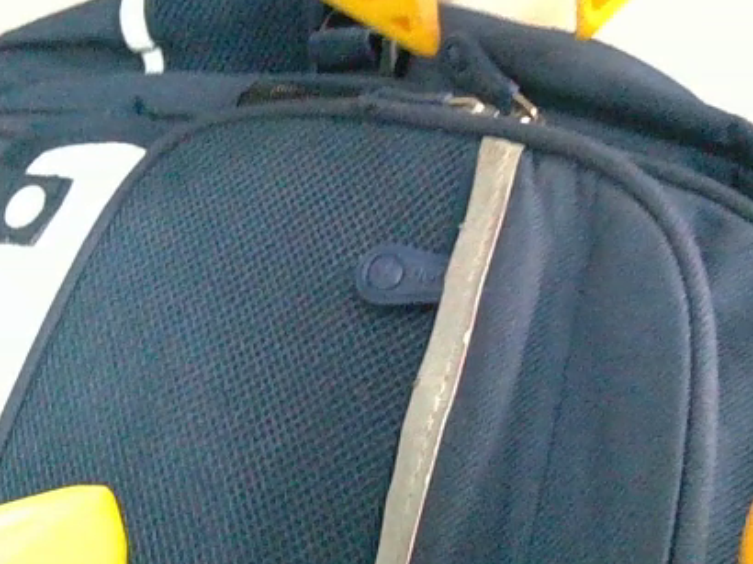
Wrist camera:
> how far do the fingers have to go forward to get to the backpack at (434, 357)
0.049 m forward.
